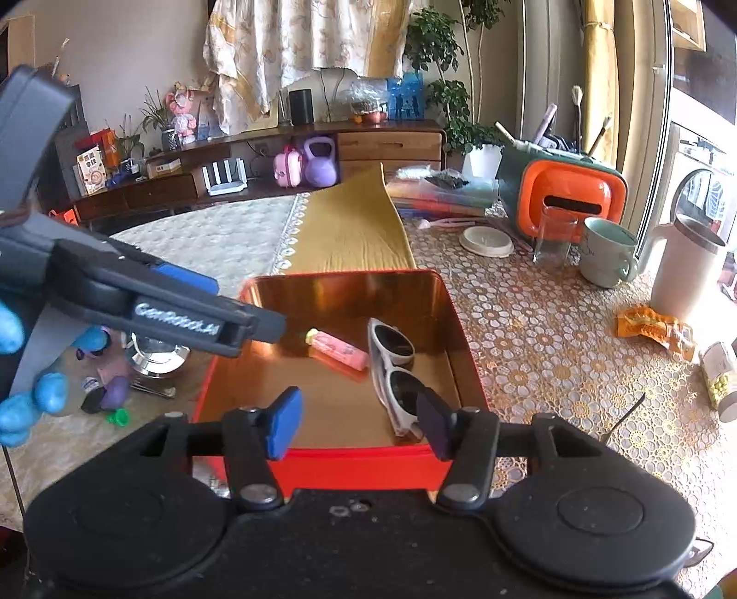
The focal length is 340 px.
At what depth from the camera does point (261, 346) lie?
12.54 inches

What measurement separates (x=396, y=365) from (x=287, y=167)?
1.63m

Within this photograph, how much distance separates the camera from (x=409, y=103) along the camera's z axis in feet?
5.33

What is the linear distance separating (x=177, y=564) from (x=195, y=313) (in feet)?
0.32

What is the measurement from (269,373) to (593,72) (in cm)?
157.8

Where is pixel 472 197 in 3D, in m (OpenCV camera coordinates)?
(0.182, -0.192, 0.525)

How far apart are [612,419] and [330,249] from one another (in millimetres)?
412

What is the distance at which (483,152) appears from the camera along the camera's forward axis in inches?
57.99

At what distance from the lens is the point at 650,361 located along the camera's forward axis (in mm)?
281

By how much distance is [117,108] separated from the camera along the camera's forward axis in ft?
5.38

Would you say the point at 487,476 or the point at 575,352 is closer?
the point at 487,476

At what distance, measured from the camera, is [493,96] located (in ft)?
4.61

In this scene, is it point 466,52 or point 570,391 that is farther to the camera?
point 466,52

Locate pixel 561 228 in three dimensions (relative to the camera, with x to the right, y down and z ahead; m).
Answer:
(0.276, -0.118, 0.407)

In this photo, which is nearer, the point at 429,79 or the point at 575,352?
the point at 575,352

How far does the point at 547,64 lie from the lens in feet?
3.52

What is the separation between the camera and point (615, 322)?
1.102 feet

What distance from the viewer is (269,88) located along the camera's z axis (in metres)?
1.53

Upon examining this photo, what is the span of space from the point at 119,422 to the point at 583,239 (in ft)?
1.89

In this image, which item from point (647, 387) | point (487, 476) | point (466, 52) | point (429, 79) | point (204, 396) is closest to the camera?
point (487, 476)

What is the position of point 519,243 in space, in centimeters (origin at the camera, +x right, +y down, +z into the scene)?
(24.1, -10.7, 47.9)

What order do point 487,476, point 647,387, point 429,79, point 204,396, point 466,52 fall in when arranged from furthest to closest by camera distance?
point 429,79 > point 466,52 > point 647,387 > point 204,396 > point 487,476

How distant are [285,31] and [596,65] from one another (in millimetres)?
1496
